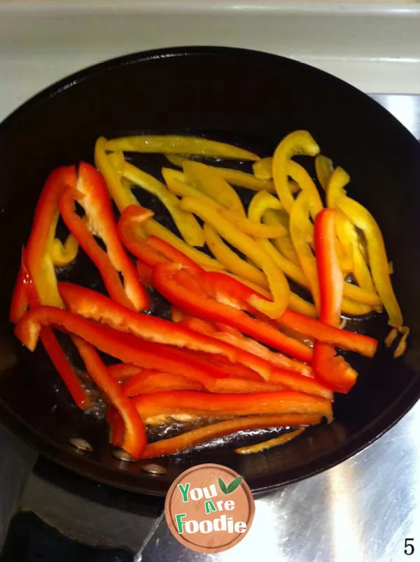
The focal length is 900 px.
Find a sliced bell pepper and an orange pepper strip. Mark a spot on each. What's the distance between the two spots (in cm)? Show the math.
Sliced bell pepper: pixel (172, 335), depth ≈ 39.7 cm
Orange pepper strip: pixel (225, 430), depth ≈ 39.4 cm
Difference in the image plane ≈ 4.8 cm
Depth difference = 39.7 - 39.4 = 0.3 cm
Straight-line distance = √(difference in the image plane² + depth difference²) = √(4.8² + 0.3²) = 4.8 cm
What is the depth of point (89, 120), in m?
0.436
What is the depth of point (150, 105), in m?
0.446
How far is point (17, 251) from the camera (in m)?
0.426
